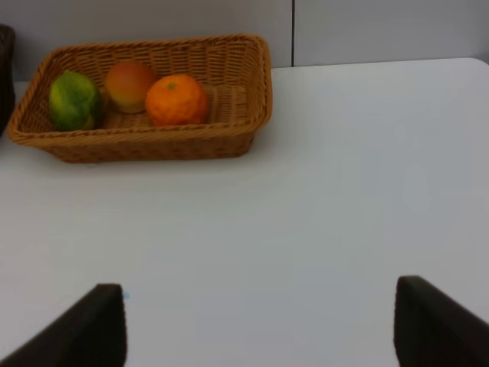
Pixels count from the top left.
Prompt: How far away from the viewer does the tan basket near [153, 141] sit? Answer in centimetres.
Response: 49.9 centimetres

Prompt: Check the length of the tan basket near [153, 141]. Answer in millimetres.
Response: 298 millimetres

